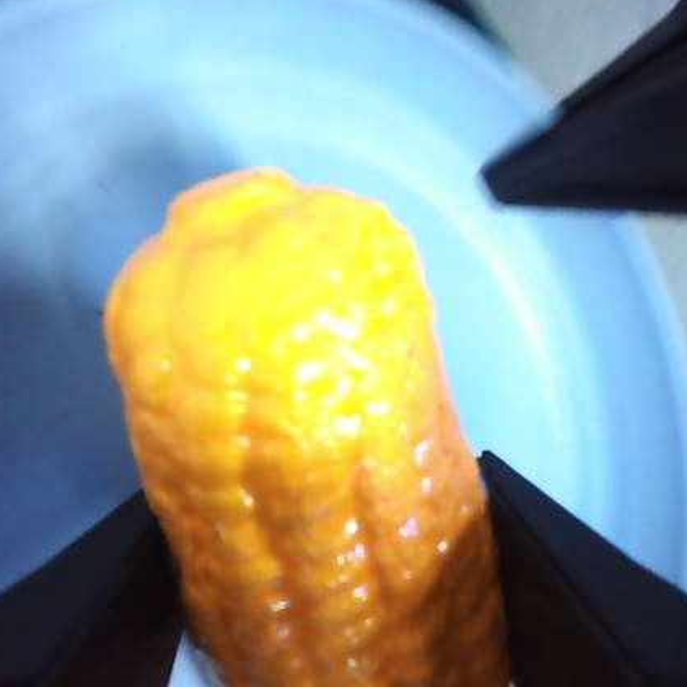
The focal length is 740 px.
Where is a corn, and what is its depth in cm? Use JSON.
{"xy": [316, 492], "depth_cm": 8.2}
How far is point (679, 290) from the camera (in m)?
0.358
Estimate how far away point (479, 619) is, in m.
0.092
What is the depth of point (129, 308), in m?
0.085
